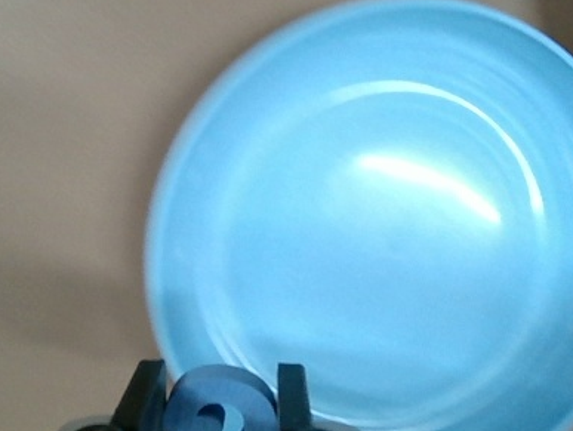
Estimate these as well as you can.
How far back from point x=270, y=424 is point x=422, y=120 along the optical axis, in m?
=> 0.094 metres
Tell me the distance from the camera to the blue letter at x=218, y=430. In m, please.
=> 0.143 metres
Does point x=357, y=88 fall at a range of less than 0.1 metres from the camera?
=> nope
